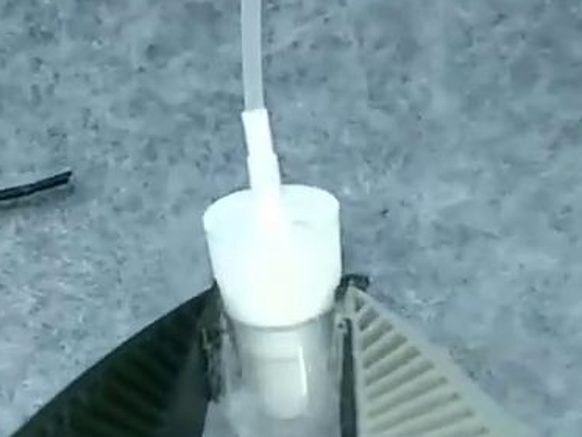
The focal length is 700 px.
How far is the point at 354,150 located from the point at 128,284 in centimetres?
5.0

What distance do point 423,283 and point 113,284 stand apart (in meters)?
0.059

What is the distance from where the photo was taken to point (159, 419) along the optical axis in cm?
10.1

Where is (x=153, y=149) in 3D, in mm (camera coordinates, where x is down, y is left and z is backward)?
(-12, 25, -124)

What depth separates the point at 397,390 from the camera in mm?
102

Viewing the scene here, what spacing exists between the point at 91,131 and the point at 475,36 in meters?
0.067

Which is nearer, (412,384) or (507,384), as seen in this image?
(412,384)

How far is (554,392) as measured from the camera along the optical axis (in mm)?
138

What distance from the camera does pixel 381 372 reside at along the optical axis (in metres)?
0.106

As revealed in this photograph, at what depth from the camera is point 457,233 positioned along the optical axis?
0.127 meters

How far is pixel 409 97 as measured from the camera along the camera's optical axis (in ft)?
0.390

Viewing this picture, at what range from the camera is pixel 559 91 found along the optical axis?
117 millimetres

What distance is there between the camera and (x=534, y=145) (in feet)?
0.396

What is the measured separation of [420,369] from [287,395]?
1.13 inches

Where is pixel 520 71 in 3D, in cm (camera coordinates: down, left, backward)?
(-2.4, -3.7, -11.6)

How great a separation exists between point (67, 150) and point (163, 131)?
0.059 ft

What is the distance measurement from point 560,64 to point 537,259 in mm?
34

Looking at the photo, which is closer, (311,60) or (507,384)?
(311,60)

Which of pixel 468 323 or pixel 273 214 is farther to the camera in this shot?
pixel 468 323

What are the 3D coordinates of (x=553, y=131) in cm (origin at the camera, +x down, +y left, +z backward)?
(-1.4, -4.4, -12.0)

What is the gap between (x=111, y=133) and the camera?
0.124m
